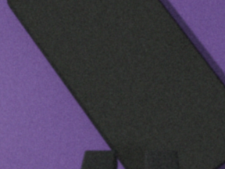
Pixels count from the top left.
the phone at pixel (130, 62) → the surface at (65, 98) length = 4.1 cm
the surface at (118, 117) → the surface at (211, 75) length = 5.6 cm
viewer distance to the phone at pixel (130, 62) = 17.5 cm
